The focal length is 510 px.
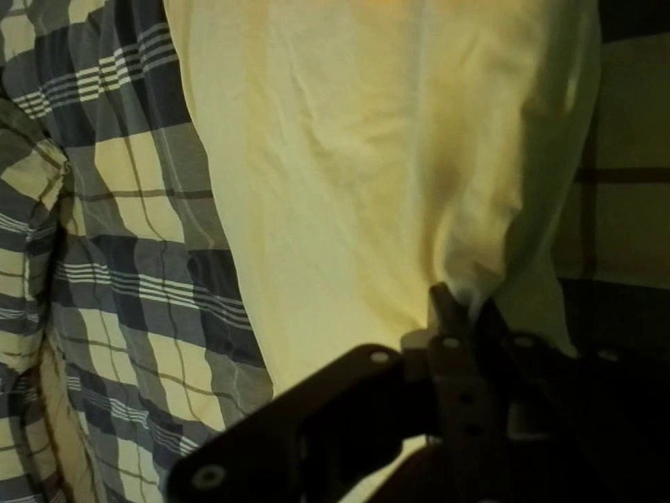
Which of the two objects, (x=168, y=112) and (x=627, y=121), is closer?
(x=627, y=121)

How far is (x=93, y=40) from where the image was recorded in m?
0.633

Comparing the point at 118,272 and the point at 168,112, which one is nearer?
the point at 168,112

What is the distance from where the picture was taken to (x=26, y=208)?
926 millimetres

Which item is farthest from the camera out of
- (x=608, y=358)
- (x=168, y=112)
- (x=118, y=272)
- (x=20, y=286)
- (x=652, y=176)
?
(x=20, y=286)

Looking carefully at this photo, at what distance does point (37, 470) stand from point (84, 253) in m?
0.764

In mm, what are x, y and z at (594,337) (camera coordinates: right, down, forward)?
(162, 54, 309)

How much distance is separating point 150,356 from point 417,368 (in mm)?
758

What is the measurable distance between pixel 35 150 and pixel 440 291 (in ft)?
3.034

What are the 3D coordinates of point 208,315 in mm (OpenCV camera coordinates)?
(-156, 79, 646)

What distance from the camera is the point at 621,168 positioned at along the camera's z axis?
26.7cm

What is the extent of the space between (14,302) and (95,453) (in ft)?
1.229

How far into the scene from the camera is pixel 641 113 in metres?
0.250

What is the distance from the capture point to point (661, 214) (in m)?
0.259

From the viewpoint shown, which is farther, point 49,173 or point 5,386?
point 5,386

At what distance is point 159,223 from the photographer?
65.4 centimetres

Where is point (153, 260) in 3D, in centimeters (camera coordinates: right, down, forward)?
(-24.1, 1.2, 70.5)

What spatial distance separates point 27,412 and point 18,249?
1.835ft

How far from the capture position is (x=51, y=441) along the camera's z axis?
4.529 feet

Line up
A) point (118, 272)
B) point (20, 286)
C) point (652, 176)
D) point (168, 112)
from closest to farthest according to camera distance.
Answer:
point (652, 176) < point (168, 112) < point (118, 272) < point (20, 286)

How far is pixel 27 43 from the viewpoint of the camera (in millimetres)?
790

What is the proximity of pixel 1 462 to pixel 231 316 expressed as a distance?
1121 mm

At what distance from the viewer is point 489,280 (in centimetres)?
15.4
